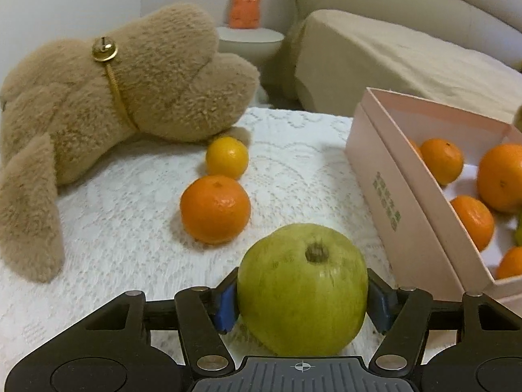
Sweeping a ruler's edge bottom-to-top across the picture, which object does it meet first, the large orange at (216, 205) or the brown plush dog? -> the large orange
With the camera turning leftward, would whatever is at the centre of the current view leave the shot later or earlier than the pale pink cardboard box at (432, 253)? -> later
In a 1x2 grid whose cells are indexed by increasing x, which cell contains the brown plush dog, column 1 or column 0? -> column 0
